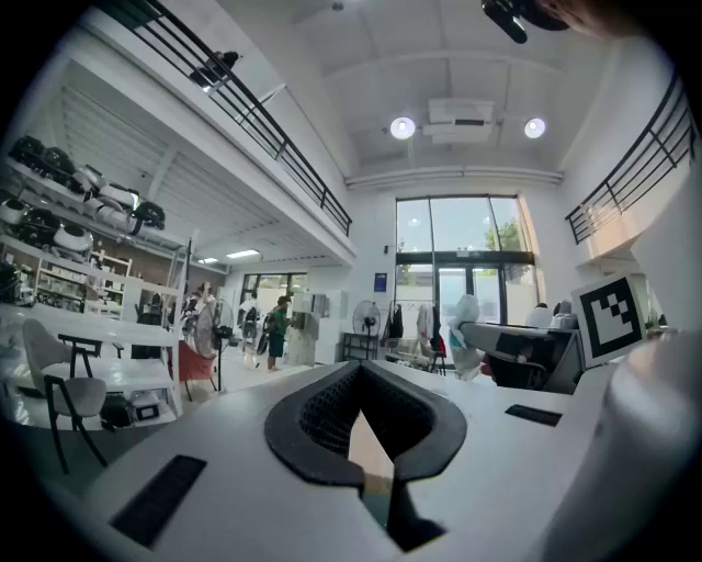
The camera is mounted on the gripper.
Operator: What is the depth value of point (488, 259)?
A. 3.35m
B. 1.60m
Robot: A. 3.35m
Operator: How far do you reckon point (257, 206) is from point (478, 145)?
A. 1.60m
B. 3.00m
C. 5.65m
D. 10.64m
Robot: C. 5.65m
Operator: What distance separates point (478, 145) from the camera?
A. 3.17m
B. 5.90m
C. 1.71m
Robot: A. 3.17m
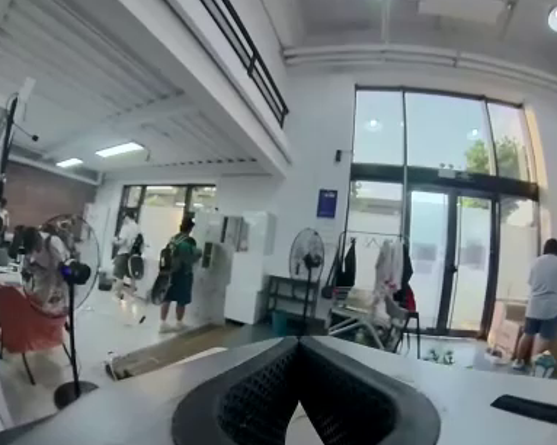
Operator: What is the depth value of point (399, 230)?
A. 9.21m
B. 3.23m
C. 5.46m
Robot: B. 3.23m
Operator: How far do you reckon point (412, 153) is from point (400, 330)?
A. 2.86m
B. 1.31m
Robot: A. 2.86m
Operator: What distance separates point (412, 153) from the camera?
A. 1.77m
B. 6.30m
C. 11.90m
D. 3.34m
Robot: D. 3.34m
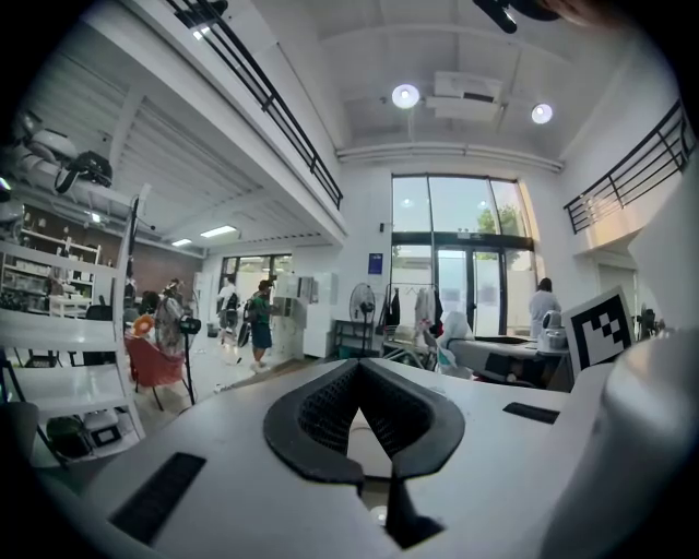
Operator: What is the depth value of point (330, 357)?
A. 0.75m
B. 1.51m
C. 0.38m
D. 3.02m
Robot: D. 3.02m
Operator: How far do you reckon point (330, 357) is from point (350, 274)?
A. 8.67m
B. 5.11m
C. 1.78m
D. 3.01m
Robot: C. 1.78m
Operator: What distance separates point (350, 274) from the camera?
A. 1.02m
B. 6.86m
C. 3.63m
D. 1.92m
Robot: C. 3.63m
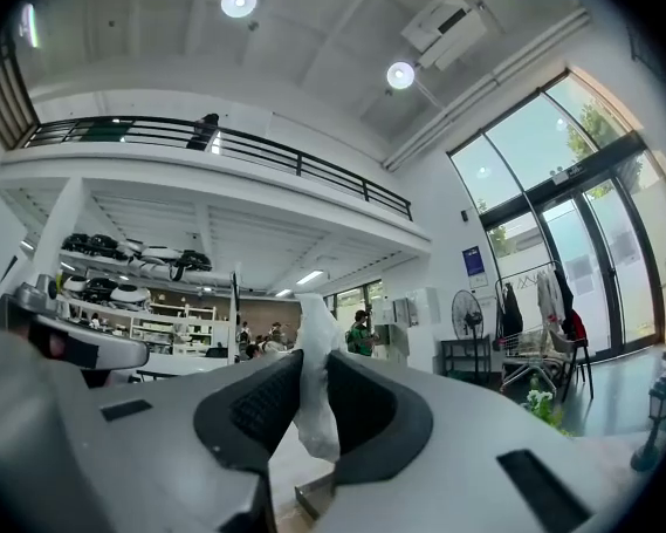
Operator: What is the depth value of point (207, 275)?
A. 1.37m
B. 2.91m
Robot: A. 1.37m
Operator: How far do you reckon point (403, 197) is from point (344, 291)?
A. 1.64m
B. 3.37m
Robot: B. 3.37m
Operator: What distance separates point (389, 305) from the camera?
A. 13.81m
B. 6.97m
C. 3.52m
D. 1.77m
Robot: C. 3.52m
